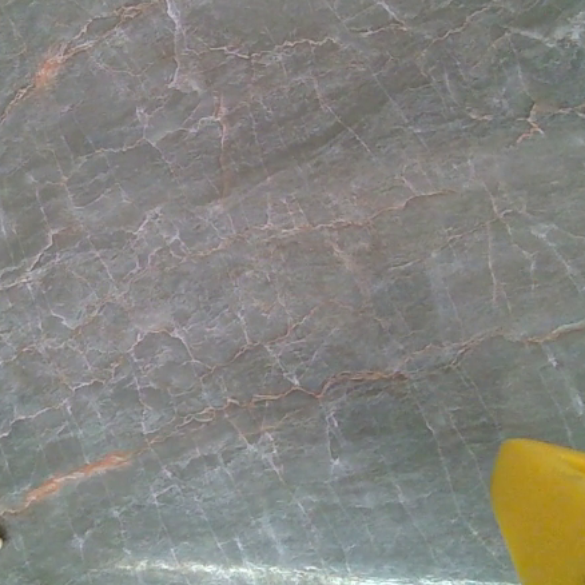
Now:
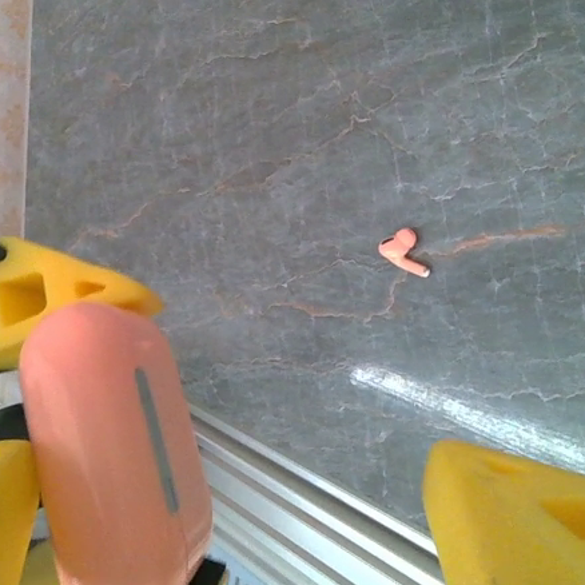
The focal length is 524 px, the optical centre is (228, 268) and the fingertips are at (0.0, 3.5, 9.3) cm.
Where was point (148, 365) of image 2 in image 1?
out of view
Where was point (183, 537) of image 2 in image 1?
out of view
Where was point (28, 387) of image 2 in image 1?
out of view
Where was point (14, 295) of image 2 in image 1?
out of view
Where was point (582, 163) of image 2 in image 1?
[126, 373]
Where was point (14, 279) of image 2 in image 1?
out of view
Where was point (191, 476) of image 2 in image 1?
out of view
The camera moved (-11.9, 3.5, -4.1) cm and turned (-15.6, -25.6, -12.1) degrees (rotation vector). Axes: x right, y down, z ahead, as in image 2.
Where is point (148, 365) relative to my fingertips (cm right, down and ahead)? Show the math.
Same point in image 1: out of view, so can't triangulate
Estimated depth: about 9.4 cm
Right of the camera = (x - centre x) * depth / focal length = (148 - 228) * 9.4 / 524 = -1.4 cm
Down from the camera = (y - centre y) * depth / focal length = (365 - 268) * 9.4 / 524 = 1.7 cm
From the fingertips = (right, down, depth) - fingertips = (-1.4, 1.7, 9.4) - (0.0, 3.5, 9.3) = (-1.4, -1.8, 0.1) cm
Between the fingers? maybe
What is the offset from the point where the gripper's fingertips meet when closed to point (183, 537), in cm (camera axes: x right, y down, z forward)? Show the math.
Same point in image 1: out of view, so can't triangulate
Estimated depth: about 9.1 cm
Right of the camera = (x - centre x) * depth / focal length = (183 - 228) * 9.1 / 524 = -0.8 cm
Down from the camera = (y - centre y) * depth / focal length = (537 - 268) * 9.1 / 524 = 4.7 cm
From the fingertips = (right, down, depth) - fingertips = (-0.8, 4.7, 9.1) - (0.0, 3.5, 9.3) = (-0.8, 1.2, -0.2) cm
Between the fingers? yes
